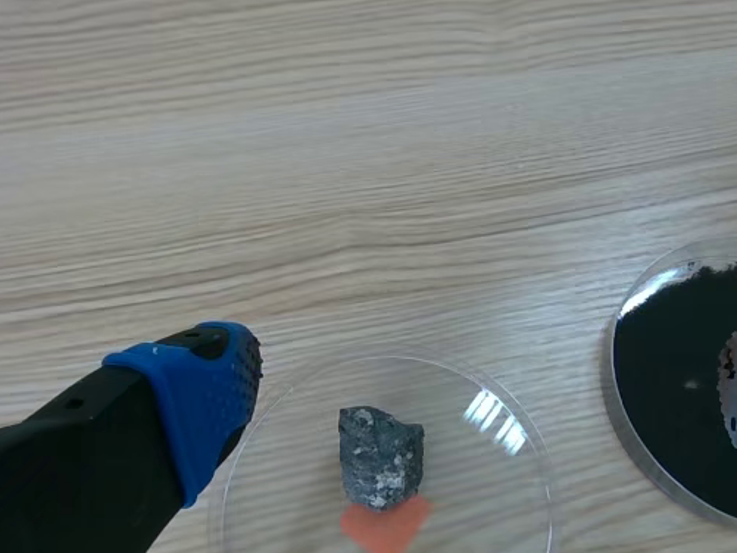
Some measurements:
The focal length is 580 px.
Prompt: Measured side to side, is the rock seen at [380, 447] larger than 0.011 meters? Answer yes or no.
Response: yes

